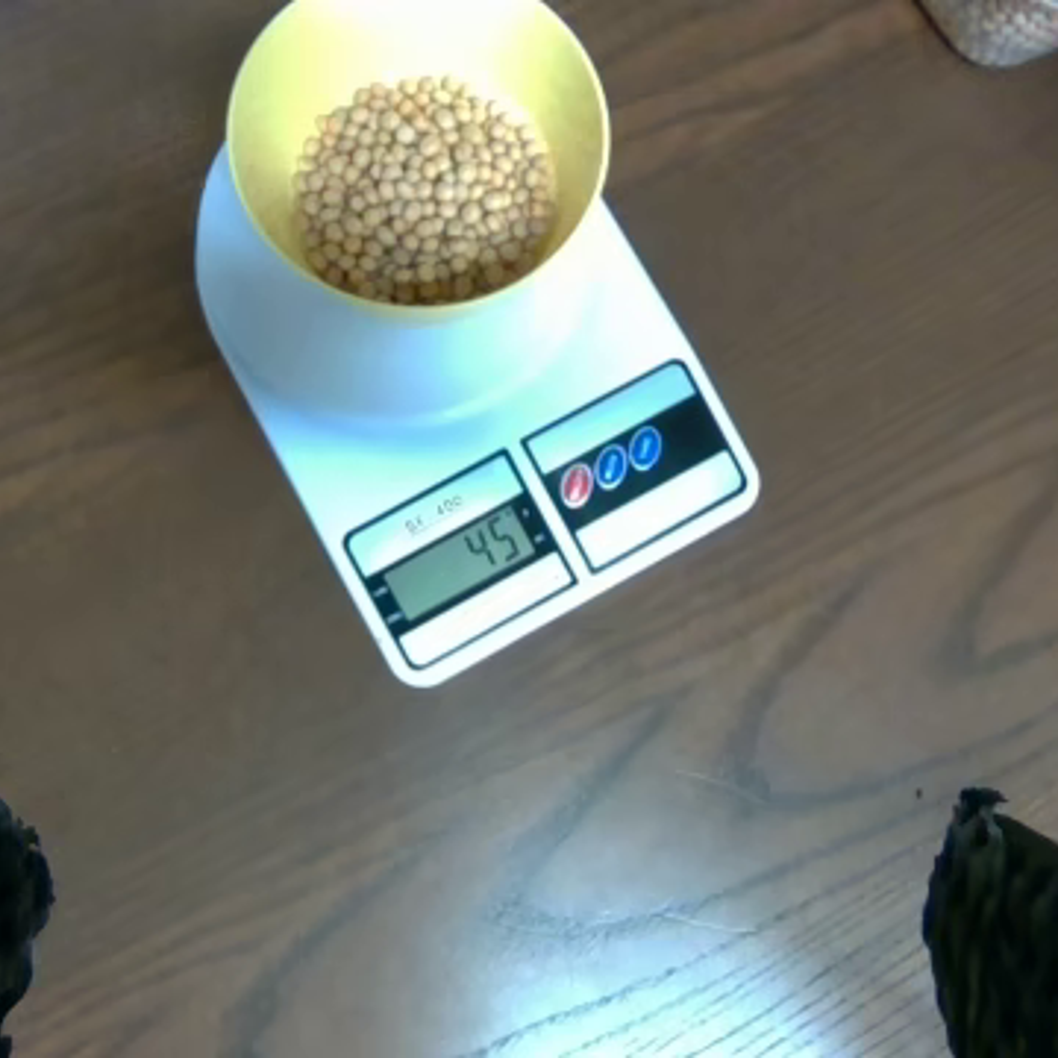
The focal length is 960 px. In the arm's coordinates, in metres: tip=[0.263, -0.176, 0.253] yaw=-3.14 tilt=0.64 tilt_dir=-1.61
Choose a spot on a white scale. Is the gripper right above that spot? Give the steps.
White scale: pixel (492, 509)
Where the gripper would land: (471, 751)
Offset right in the image ~ 0.006 m
Offset up in the image ~ 0.085 m
Image right, in the arm's axes = (cos(yaw), sin(yaw)) = (cos(-3.14), sin(-3.14)) = (-1.000, -0.002)
Image up, in the arm's axes = (-sin(yaw), cos(yaw)) = (0.002, -1.000)
Move = offset right * image right + offset up * image up = 0.006 * (-1.000, -0.002) + 0.085 * (0.002, -1.000) = (-0.006, -0.085) m
Goal = tip + move = (0.263, -0.176) + (-0.006, -0.085) = (0.257, -0.261) m
Length of the move = sqrt((-0.006)**2 + (-0.085)**2) = 0.085 m
Lined up (within 0.02 m)? 0.085 >= 0.02, so no
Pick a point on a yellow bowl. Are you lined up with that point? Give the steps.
Yellow bowl: pixel (327, 57)
Where the gripper would land: (471, 751)
Offset right in the image ~ -0.053 m
Offset up in the image ~ 0.232 m
Image right, in the arm's axes = (cos(yaw), sin(yaw)) = (cos(-3.14), sin(-3.14)) = (-1.000, -0.002)
Image up, in the arm's axes = (-sin(yaw), cos(yaw)) = (0.002, -1.000)
Move = offset right * image right + offset up * image up = -0.053 * (-1.000, -0.002) + 0.232 * (0.002, -1.000) = (0.053, -0.232) m
Goal = tip + move = (0.263, -0.176) + (0.053, -0.232) = (0.316, -0.408) m
Length of the move = sqrt(0.053**2 + (-0.232)**2) = 0.238 m
Lined up (within 0.02 m)? 0.238 >= 0.02, so no
